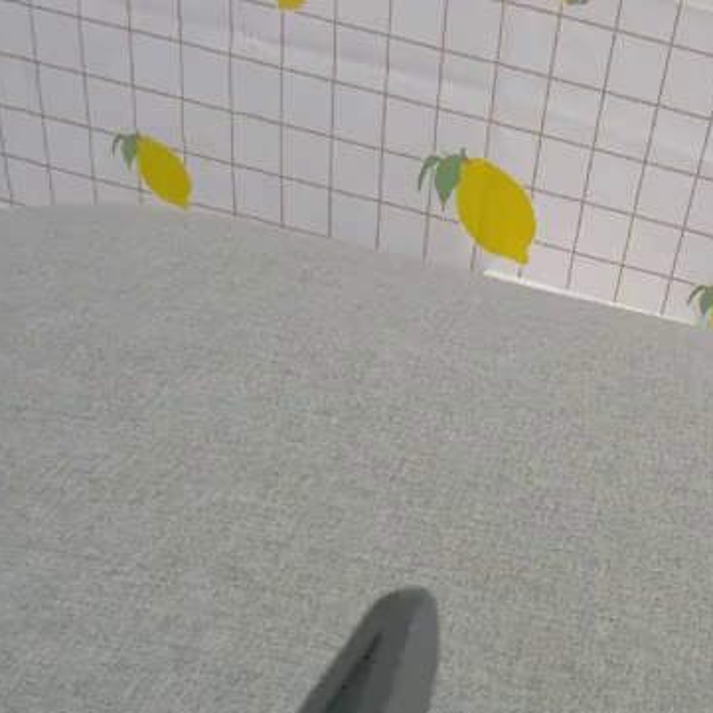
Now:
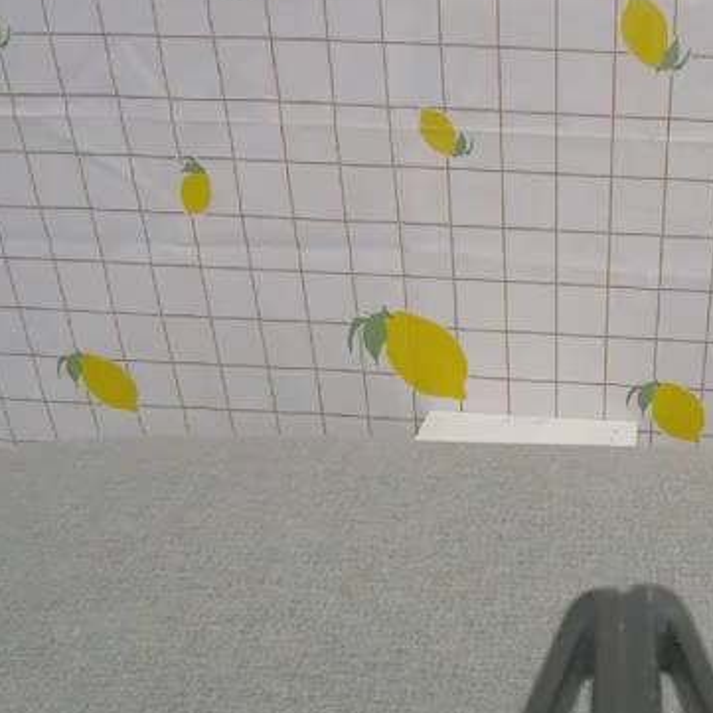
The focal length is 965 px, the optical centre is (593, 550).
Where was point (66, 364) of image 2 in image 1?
[122, 144]
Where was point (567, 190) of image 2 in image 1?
[681, 66]
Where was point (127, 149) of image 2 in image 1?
out of view
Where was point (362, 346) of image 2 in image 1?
[432, 187]
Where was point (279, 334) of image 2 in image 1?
[350, 158]
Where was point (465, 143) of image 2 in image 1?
out of view
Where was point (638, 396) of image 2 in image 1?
[702, 296]
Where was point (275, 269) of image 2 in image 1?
[360, 87]
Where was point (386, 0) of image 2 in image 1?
out of view
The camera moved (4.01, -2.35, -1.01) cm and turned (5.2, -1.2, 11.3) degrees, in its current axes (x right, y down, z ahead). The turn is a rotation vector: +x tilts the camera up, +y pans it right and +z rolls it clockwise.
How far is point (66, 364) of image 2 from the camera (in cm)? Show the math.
Match in image 1: (122, 144)
Lens distortion: small
Without the rotation = (122, 144) rotated by (-5.2, 1.2, -11.3) degrees = (101, 340)
Shift in x = 101 - 66 = 35 px
Pixels from centre = 101 - 593 = -492 px
Depth = (focal length * move right - pixels from centre * move ahead) / shift = (965 * 4.01 - (-492) * (-1.01)) / 35 = (3869.65 - 496.92) / 35 = 3372.73 / 35 = 96.4 cm
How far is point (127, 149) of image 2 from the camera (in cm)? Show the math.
Match in image 1: out of view, so can't triangulate
Estimated depth ≈ 86.0 cm
